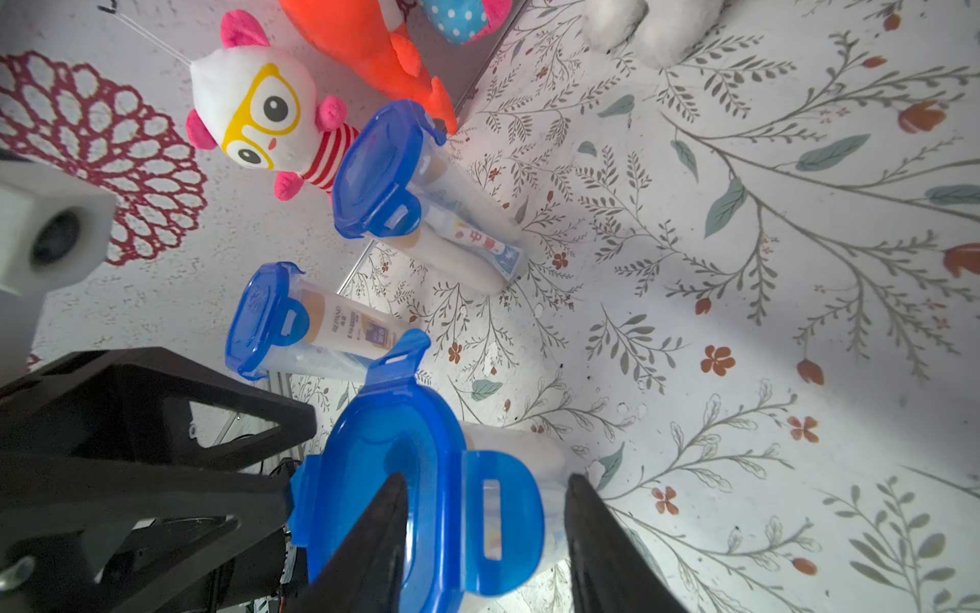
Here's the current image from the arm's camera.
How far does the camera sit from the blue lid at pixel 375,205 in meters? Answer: Roughly 0.198 m.
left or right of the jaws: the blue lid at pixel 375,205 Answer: Left, I think.
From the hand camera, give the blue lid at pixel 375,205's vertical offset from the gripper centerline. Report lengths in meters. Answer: 0.045 m up.
